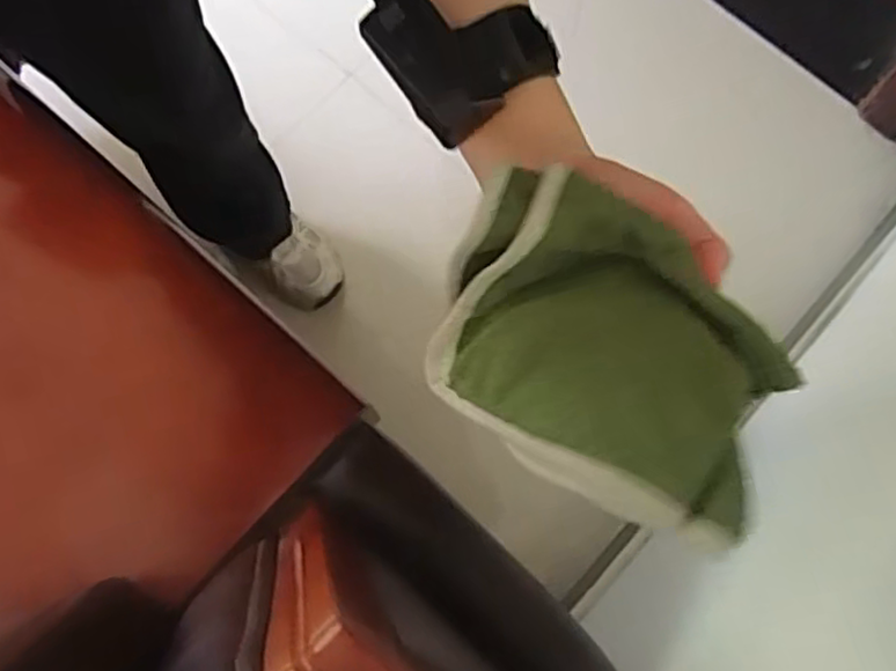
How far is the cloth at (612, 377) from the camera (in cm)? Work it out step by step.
Endpoints: (477, 211), (801, 385)
Physical size ~ 14.8 cm
Size in the image = sqrt((801 - 477)**2 + (385 - 211)**2) = 368 px
Focal length ~ 770 px
Distance = focal length * physical size / size in the image = 770 * 14.8 / 368 = 31.0 cm
